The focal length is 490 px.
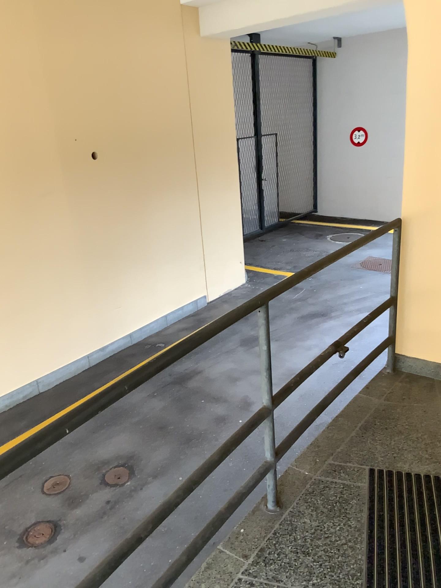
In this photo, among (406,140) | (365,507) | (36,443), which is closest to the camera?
(36,443)

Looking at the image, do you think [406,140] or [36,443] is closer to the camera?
[36,443]

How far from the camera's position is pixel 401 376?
2.94 meters

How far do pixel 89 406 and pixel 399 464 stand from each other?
1.63 metres

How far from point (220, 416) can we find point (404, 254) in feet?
7.17

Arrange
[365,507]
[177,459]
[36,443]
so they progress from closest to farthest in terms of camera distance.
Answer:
[36,443] < [365,507] < [177,459]

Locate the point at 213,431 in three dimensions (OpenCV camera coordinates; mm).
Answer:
(-48, 1175, 3980)

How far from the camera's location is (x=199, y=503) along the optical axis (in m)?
2.93

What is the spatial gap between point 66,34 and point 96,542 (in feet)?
13.8

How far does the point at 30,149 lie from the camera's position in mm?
4422

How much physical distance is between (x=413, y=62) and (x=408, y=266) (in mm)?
1057

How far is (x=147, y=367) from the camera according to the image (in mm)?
1311

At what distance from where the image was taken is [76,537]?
308cm

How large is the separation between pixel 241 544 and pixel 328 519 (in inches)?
14.2

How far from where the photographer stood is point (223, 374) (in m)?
4.99

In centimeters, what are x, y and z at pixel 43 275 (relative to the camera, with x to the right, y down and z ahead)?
(-170, -12, 473)

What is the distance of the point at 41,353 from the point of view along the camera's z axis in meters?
4.87

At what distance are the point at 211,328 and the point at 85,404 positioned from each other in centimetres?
62

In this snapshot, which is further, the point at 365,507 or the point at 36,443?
the point at 365,507

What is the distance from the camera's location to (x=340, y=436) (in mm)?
2426

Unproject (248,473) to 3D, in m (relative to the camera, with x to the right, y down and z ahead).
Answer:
(0.18, 1.17, 3.09)

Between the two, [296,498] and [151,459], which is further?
[151,459]

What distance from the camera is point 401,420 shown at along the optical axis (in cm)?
251
